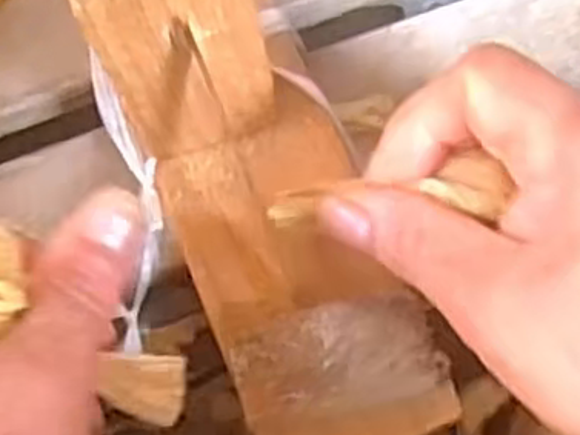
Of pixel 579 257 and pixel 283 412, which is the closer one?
pixel 579 257

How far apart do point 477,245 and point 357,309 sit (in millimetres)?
54

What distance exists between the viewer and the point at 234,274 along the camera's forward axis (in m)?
0.317

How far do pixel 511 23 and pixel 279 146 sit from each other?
101 millimetres

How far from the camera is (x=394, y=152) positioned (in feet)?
0.895

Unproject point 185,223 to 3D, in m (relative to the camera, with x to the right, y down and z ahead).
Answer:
(-0.032, 0.002, 0.323)

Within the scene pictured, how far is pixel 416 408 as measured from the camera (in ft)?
0.983

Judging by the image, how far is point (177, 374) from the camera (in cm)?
28.7

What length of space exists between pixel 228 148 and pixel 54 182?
0.066 meters

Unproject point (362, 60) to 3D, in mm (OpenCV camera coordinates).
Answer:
(25, -55, 363)

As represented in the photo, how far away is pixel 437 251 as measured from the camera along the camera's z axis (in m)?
0.261

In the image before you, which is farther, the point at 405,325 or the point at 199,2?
the point at 405,325

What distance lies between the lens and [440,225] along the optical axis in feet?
0.867

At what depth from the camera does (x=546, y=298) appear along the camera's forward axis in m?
0.240

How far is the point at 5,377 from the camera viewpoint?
23.6cm

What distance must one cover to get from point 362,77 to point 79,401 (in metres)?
0.164

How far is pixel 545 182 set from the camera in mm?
243

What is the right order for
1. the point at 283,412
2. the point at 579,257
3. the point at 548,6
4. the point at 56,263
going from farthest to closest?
the point at 548,6
the point at 283,412
the point at 56,263
the point at 579,257

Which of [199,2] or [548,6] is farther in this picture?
[548,6]

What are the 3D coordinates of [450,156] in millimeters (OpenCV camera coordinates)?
(42, -16, 272)

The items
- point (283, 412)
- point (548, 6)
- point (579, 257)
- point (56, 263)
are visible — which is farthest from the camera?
point (548, 6)

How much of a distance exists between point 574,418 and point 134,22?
139 millimetres

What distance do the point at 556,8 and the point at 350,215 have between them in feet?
0.464
